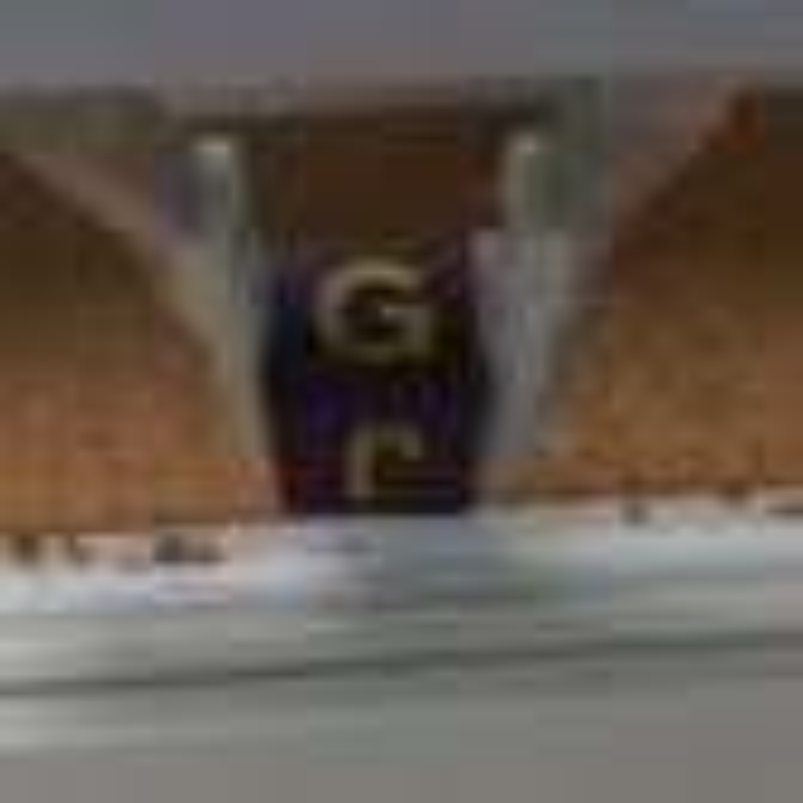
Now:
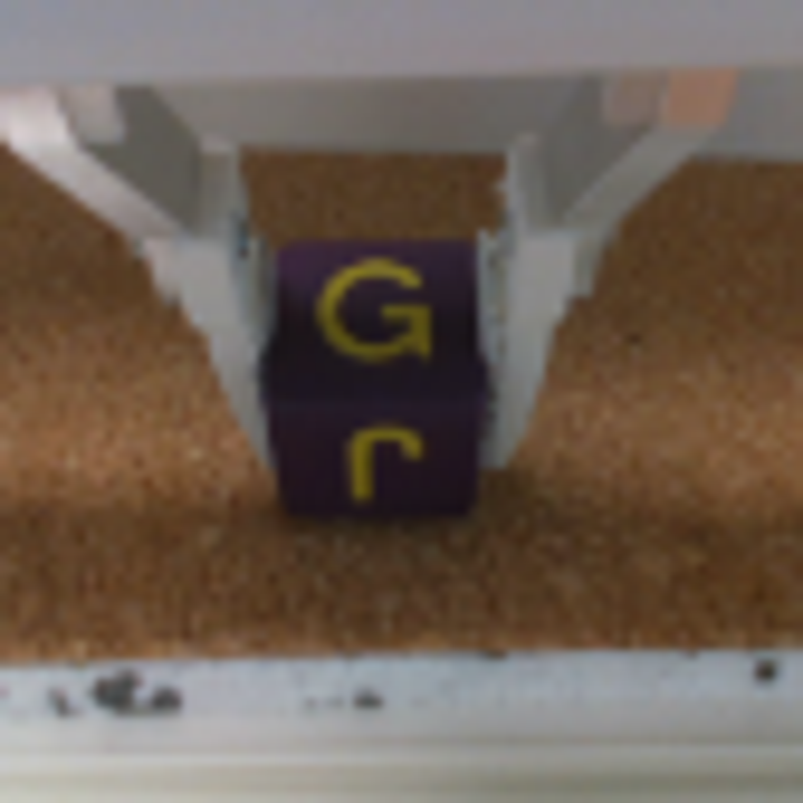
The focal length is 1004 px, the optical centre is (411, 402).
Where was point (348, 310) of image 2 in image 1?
moved
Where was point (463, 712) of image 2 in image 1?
[419, 554]
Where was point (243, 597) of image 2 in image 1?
[257, 483]
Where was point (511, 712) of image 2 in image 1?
[453, 552]
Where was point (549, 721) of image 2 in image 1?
[480, 557]
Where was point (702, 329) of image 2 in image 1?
[625, 259]
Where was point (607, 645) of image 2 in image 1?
[518, 501]
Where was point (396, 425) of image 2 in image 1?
moved
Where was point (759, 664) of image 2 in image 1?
[630, 508]
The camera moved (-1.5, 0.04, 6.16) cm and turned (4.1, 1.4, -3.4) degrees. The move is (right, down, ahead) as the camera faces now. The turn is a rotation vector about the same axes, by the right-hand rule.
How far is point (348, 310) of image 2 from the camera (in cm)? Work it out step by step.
In image 1: it moved, so can't triangulate
Depth ≈ 17.2 cm
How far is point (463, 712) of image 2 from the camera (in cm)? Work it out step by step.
In image 1: (419, 554)
Lens distortion: small
With the camera's turn undone = (419, 554) rotated by (-4.1, -1.4, 3.4) degrees = (383, 628)
Disparity in y = 628 - 712 = -84 px
Pixels from centre = 628 - 402 = 226 px
Depth = (focal length * move down - pixels from centre * move ahead) / disparity = (1004 * 0.04 - 226 * 6.16) / (-84) = (40.16 - 1392.16) / (-84) = -1352 / (-84) = 16.1 cm
